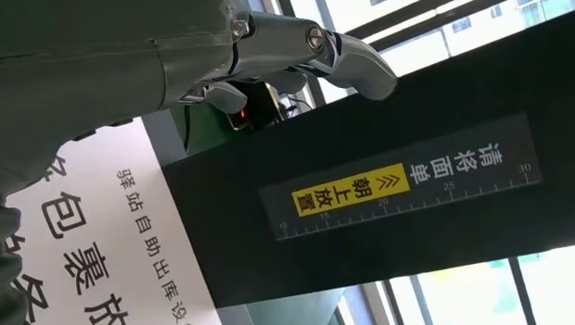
1. Report the depth value at the point at column 332, row 247.
A: 18.7 cm
B: 33.4 cm
B
2. Estimate depth: the point at column 402, row 162.
A: 30.0 cm
B: 19.8 cm
A
3. How far into the scene is the point at column 425, row 131, counting from the camera?
A: 29.0 cm
B: 53.2 cm
A
4. Estimate the true distance between the point at column 493, row 56 and the point at column 547, row 12.
A: 331.0 cm
B: 522.8 cm
C: 132.7 cm
D: 209.6 cm
A
